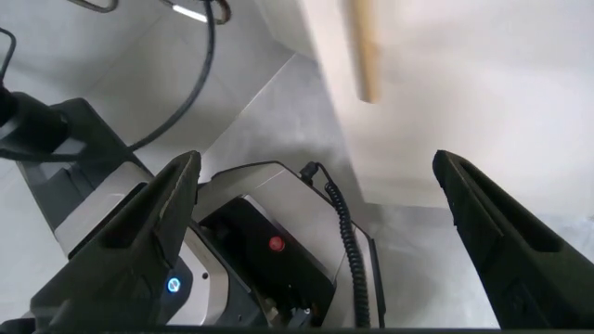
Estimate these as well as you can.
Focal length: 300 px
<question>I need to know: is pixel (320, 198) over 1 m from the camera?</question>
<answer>nope</answer>
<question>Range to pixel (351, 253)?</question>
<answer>0.504 m</answer>
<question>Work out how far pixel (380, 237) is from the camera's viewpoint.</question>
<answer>0.740 m</answer>
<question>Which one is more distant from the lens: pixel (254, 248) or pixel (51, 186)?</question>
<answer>pixel (254, 248)</answer>
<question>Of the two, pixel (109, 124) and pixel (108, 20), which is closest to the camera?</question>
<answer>pixel (108, 20)</answer>
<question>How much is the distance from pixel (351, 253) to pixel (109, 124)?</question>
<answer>0.623 m</answer>
